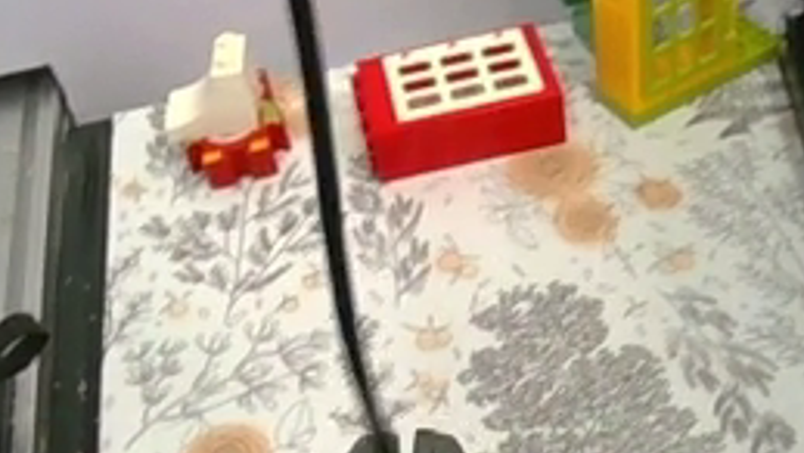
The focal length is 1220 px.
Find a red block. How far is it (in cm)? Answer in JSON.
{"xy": [460, 100], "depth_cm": 59.8}
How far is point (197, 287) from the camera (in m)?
0.583
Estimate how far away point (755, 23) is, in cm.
62.4
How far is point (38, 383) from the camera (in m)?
0.562
